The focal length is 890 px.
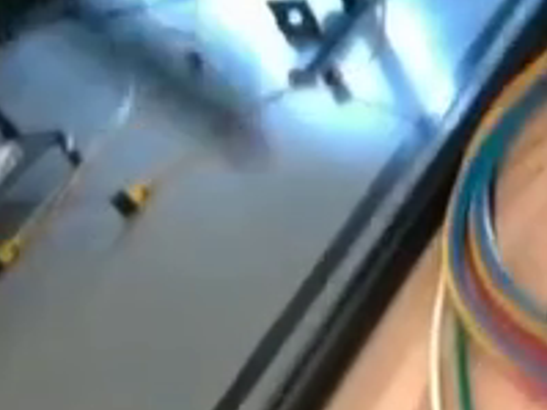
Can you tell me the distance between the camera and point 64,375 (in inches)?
90.85

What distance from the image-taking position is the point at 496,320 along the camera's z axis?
1.387 feet

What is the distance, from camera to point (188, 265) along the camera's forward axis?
7.857 ft

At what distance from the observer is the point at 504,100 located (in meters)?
0.561

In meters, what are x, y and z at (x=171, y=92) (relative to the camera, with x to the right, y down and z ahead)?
(-0.340, -0.391, 3.412)

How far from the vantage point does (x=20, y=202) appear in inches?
127.65

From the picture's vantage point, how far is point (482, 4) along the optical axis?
268.0 cm

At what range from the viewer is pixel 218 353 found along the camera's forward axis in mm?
2019

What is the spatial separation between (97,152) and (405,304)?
293.2 cm

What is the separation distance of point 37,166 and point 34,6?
1.402 m

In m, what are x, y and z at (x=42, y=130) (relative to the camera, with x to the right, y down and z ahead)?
(-0.818, -0.256, 3.589)

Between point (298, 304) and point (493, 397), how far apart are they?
5.264 ft

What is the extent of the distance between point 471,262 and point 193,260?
196.5 centimetres

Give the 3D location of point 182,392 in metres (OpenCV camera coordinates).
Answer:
(-0.191, 0.409, 1.985)

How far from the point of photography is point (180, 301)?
89.92 inches

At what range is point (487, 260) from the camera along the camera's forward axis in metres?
0.456
